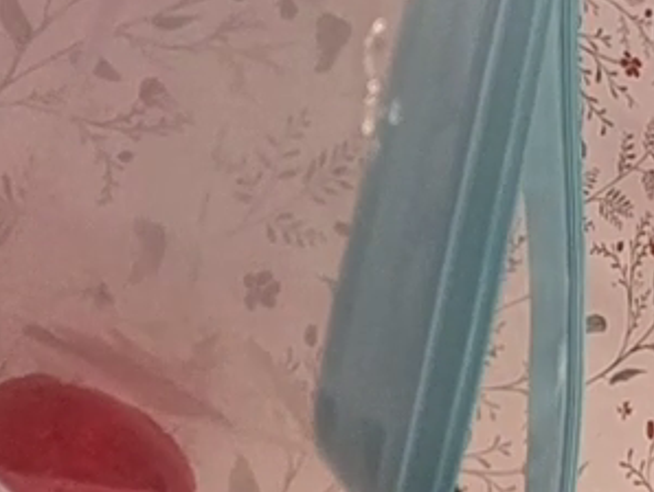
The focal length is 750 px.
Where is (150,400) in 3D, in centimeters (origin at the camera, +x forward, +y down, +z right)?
(28.7, 6.2, -7.0)

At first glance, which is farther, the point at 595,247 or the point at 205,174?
the point at 595,247

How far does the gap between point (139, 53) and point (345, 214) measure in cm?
11.4

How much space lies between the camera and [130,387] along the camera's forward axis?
0.285 m

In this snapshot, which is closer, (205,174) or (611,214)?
(205,174)

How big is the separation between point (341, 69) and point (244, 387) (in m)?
0.150

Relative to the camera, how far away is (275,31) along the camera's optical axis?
1.080 ft

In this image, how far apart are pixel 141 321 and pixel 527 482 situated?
0.670ft

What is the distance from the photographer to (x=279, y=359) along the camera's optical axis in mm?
312

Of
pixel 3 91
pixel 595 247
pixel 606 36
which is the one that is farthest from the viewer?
pixel 606 36

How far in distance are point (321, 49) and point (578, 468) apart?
0.815ft

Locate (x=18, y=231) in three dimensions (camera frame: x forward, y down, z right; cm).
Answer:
(27.4, -0.3, -11.9)

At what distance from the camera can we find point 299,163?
1.074 feet

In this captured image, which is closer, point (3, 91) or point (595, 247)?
point (3, 91)

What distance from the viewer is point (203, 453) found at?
29.3 centimetres

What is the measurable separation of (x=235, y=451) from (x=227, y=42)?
0.174m

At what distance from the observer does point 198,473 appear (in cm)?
29.1

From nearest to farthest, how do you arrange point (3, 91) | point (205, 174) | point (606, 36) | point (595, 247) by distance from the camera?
point (3, 91) → point (205, 174) → point (595, 247) → point (606, 36)

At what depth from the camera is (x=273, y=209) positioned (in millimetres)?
319

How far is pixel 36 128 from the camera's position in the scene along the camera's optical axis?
0.922 feet

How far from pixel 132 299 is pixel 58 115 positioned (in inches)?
3.10

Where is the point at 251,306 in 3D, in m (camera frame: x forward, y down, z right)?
(0.310, 0.025, -0.031)

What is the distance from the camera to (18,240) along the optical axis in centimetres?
27.4
